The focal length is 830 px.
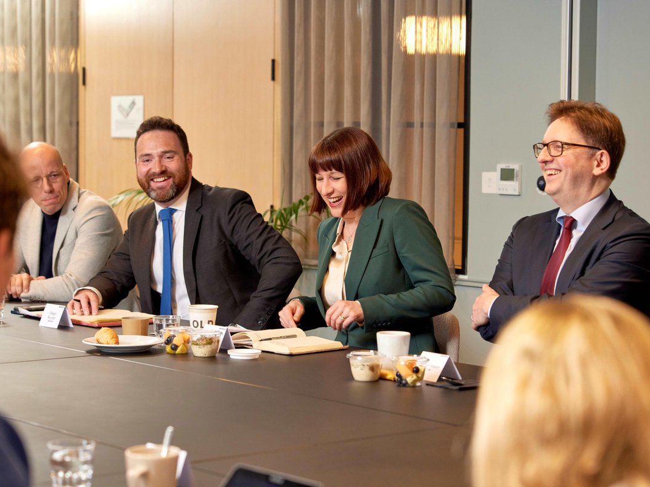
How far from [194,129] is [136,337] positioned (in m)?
3.65

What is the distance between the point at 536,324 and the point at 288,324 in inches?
97.3

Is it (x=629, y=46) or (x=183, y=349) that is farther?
(x=629, y=46)

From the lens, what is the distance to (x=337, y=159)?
3250 mm

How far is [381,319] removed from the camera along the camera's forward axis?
2948 millimetres

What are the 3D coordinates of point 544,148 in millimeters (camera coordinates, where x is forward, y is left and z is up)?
(2879, -760, 330)

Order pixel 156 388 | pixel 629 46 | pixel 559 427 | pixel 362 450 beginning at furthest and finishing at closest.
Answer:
pixel 629 46 > pixel 156 388 > pixel 362 450 > pixel 559 427

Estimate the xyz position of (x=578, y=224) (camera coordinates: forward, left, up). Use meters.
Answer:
(2.85, -0.87, 0.07)

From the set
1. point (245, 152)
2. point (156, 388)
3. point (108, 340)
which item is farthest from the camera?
point (245, 152)

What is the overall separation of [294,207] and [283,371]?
303 cm

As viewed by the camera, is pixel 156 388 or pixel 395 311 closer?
pixel 156 388

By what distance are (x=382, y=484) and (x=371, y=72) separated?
4020mm

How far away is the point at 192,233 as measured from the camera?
152 inches

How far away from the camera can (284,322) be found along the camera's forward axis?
3118 millimetres

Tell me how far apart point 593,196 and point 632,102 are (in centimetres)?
158

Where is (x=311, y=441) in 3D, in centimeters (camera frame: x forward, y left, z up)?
(160, 3, -38)

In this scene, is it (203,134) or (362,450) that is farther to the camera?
(203,134)

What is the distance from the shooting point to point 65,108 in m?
6.76

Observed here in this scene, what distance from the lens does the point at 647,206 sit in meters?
4.10

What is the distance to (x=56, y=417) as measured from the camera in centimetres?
178

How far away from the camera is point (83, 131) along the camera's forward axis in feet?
22.3

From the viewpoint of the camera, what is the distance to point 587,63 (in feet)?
13.9

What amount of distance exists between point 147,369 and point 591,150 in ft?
5.29
